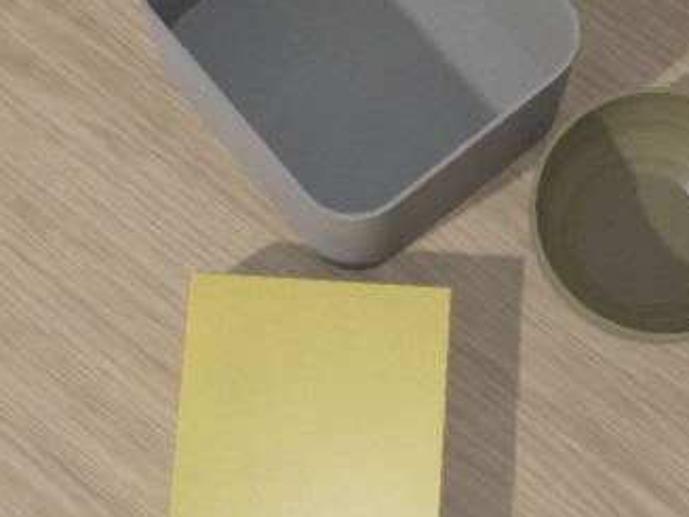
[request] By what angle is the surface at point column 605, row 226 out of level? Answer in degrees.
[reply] about 0 deg
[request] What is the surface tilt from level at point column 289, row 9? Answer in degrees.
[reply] about 0 deg
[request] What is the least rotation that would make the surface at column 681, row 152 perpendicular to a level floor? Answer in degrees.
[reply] about 43 deg
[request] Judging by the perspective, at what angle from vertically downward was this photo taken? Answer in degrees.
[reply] about 15 deg
